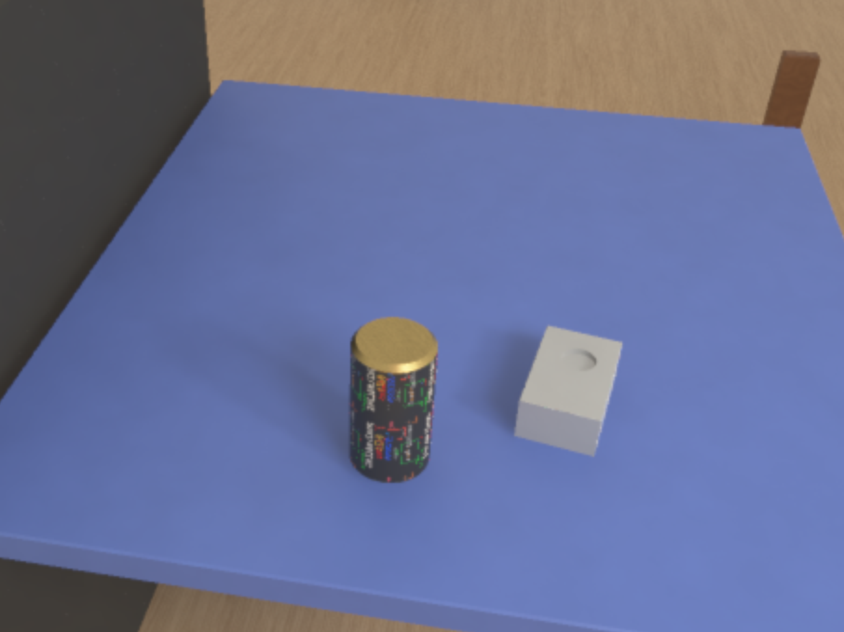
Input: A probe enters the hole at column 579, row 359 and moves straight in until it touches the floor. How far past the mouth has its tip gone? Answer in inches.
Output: 0.2 in.
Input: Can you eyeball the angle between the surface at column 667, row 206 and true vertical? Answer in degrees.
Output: 90 degrees.
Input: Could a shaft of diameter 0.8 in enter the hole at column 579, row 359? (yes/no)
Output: Yes.
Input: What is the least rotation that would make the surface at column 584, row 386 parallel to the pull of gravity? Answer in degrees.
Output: 90 degrees.
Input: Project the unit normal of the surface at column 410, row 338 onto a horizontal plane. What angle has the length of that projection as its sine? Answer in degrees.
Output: 0 degrees.
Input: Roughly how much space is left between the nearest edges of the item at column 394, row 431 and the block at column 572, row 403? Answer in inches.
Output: 3.0 in.
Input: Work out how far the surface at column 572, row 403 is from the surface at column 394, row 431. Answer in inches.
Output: 6.3 in.
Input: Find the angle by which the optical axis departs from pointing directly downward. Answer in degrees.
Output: 53 degrees.
